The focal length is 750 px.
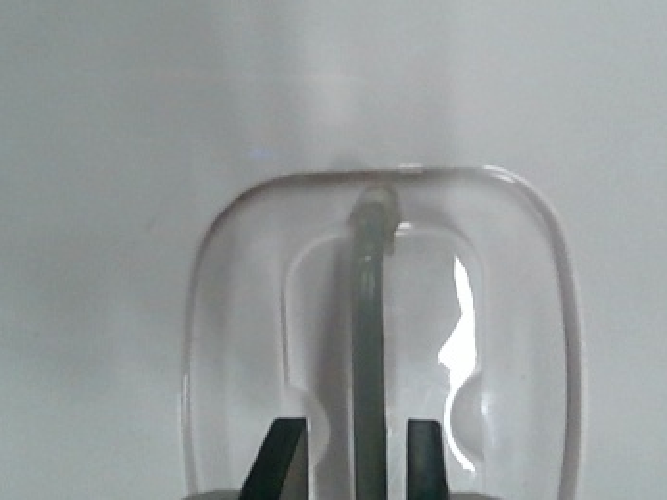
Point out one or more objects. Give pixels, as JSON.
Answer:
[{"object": "clear handle bar", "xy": [368, 297]}]

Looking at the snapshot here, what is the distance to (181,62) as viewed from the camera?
0.531ft

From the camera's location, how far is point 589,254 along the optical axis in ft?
0.584

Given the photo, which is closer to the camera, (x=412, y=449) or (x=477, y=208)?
(x=412, y=449)

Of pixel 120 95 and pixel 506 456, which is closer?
pixel 120 95

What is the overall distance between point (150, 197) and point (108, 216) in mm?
10

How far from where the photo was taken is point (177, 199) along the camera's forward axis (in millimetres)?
168

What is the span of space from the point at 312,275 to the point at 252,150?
0.105ft

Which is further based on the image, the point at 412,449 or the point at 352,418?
the point at 352,418

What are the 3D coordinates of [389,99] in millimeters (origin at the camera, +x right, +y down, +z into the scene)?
(13, -34, 167)

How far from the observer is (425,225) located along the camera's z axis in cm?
17.4

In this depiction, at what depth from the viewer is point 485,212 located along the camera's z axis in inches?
6.86

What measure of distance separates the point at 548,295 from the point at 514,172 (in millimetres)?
32

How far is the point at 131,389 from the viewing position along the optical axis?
0.581 ft

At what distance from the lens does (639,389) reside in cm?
18.6

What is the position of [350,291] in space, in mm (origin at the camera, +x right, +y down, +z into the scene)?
(4, 9, 174)

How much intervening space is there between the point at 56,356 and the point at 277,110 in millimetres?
74

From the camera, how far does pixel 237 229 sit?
0.172 metres
